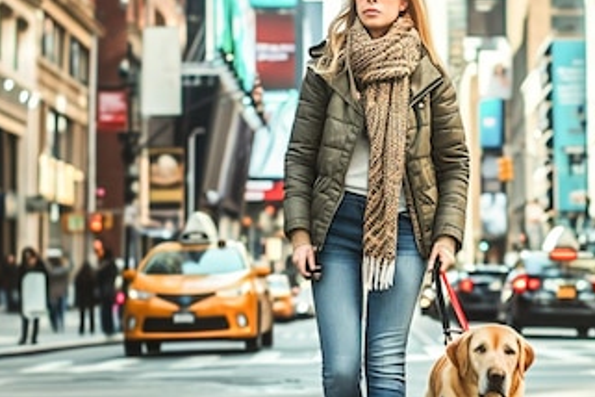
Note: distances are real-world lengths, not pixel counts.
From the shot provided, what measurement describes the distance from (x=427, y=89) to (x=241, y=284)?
687 inches

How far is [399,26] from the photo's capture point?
5.92m

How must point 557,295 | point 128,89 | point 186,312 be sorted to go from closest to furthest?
point 186,312
point 557,295
point 128,89

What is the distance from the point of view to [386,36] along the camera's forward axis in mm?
5882

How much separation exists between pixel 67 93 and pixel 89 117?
5243 millimetres

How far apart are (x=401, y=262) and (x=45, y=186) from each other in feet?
170

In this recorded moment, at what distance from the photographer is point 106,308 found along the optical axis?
33.1 m

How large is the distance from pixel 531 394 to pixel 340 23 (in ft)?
27.4

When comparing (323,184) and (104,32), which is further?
(104,32)

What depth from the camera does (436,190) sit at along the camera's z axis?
5.90 metres

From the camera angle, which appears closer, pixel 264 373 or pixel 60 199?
pixel 264 373

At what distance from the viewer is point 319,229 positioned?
5.78 meters

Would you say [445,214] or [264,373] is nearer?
[445,214]

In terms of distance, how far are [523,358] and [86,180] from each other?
202 feet

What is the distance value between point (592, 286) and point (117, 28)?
168 ft

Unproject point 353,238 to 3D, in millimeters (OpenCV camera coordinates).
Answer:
(203, 146, 5828)

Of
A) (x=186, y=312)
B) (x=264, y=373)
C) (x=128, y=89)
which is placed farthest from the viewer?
(x=128, y=89)

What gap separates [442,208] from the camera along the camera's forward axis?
5861mm

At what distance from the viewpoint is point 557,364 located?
18.5m

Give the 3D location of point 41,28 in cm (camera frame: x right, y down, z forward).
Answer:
(-918, -609, 5816)

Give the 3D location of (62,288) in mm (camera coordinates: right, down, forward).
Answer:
(-5138, 1970, 35102)

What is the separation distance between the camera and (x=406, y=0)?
5.98m

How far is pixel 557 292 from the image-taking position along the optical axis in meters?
27.7
